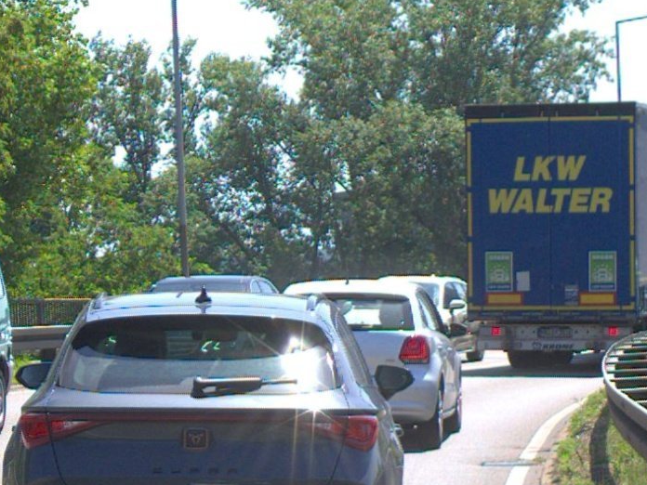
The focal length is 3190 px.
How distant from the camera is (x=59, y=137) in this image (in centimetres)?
5171

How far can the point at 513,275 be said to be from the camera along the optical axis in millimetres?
47566

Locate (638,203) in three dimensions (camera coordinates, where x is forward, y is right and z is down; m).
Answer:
(47.04, 4.59, -0.55)

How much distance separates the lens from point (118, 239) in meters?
61.6

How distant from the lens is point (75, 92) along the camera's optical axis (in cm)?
5139

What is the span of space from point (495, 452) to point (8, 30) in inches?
817

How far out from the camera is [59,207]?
5341cm

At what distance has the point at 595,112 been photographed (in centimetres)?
4710

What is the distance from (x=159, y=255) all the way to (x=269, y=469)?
48465 millimetres

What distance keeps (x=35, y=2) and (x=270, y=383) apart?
41.7 meters

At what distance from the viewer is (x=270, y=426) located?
502 inches

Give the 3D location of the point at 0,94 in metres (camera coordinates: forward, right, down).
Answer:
(45.92, -4.67, -2.13)

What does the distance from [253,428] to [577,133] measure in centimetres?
3486

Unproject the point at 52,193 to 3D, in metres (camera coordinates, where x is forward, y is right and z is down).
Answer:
(51.88, -4.42, -0.80)

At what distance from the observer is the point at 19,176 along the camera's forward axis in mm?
51334

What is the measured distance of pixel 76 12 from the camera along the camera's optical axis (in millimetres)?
52717
